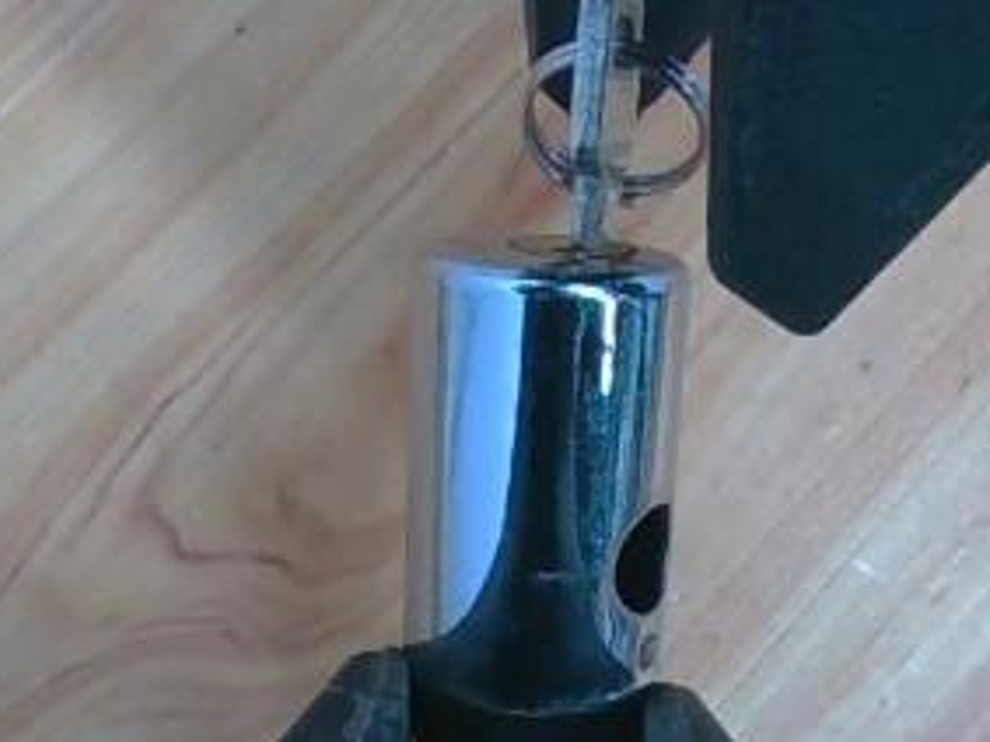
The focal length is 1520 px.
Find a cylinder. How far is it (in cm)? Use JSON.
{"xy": [547, 313], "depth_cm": 12.4}
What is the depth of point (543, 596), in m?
0.130
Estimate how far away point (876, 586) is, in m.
0.217
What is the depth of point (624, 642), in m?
0.135
